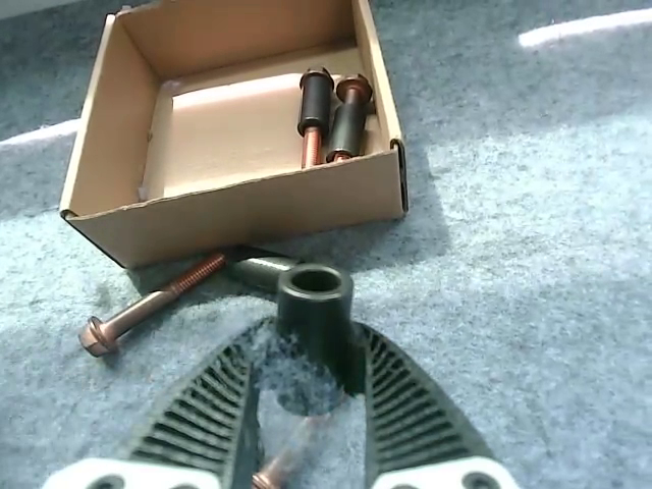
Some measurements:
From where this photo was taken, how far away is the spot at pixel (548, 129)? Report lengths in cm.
around 24.2 cm
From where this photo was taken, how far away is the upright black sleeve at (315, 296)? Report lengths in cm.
around 10.2 cm
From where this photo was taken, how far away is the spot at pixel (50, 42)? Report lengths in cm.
around 37.6 cm
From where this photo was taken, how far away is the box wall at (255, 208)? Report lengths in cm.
around 20.9 cm
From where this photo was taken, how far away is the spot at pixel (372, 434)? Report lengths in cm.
around 8.7 cm
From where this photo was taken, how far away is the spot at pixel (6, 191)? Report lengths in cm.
around 29.0 cm
